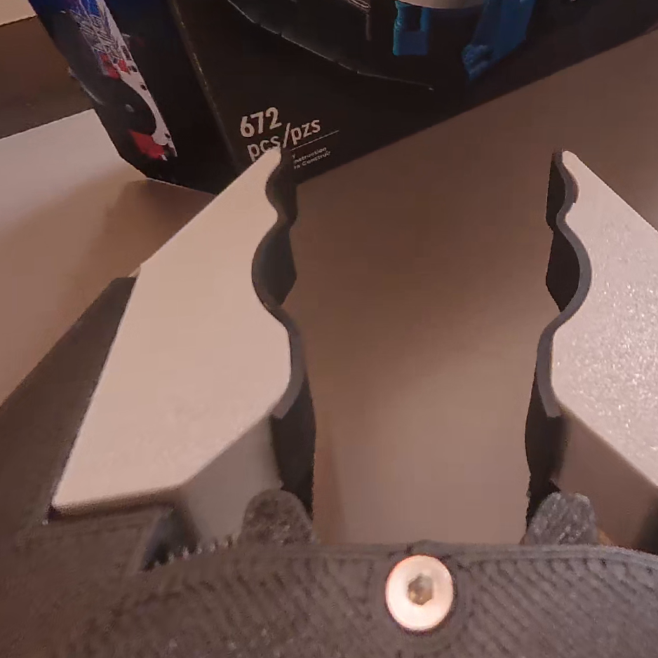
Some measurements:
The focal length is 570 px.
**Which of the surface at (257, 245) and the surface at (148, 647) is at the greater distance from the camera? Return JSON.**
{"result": "surface at (257, 245)"}

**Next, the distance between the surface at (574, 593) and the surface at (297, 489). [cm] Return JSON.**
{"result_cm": 12.9}

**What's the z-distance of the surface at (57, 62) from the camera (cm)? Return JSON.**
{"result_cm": 34.7}

